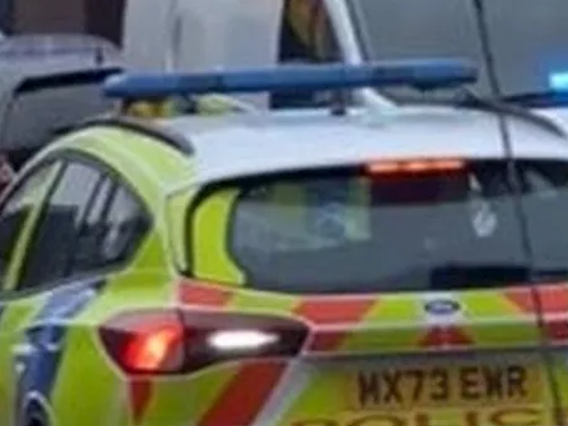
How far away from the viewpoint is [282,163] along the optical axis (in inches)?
436

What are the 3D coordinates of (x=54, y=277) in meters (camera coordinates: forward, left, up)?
(11.99, 0.65, -0.18)

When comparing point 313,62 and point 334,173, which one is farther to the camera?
point 313,62

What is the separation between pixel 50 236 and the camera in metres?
12.3

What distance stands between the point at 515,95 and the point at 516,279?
7.87 metres

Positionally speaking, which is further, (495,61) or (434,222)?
(495,61)

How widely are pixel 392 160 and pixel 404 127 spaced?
427 millimetres

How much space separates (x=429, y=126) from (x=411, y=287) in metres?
0.83

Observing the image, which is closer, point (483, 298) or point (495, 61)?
point (483, 298)

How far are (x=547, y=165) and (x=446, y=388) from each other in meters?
0.79

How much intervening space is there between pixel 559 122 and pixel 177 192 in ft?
22.2

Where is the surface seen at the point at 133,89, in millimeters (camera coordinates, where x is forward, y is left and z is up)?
(12395, 442, 365)

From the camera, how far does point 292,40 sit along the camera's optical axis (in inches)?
792

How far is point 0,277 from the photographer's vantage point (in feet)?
41.4

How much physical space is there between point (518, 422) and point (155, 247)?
107cm

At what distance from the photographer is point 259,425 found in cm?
1070

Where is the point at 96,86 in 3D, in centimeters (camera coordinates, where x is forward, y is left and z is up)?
(2584, 115, 78)

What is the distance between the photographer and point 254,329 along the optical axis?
35.1 ft

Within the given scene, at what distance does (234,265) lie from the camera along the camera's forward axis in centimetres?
1092

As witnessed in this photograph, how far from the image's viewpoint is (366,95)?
59.2 feet

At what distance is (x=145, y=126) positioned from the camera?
39.4 ft
